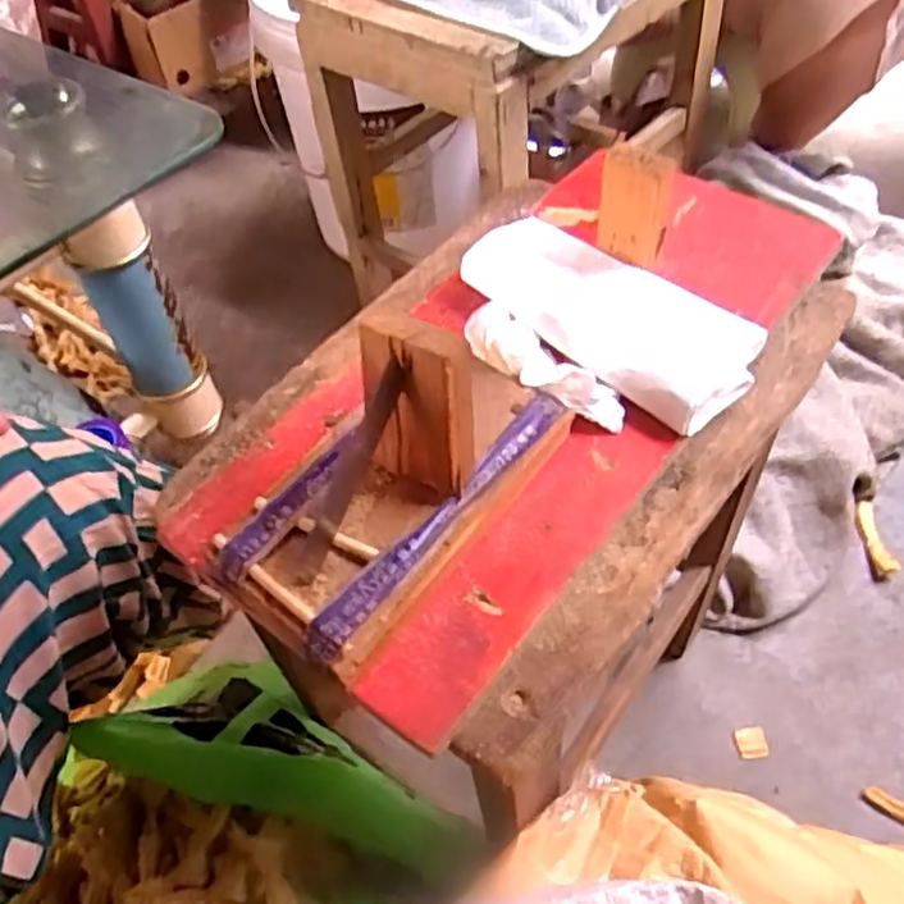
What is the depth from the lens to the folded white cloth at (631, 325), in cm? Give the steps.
Edges: (464, 254), (744, 392)
Physical size across the view ≈ 16.4 cm
Size in the image = √((744 − 464)² + (392 − 254)²) = 312 px
Focal length ≈ 810 px
Distance = focal length × physical size ÷ size in the image = 810 × 16.4 ÷ 312 = 42.6 cm
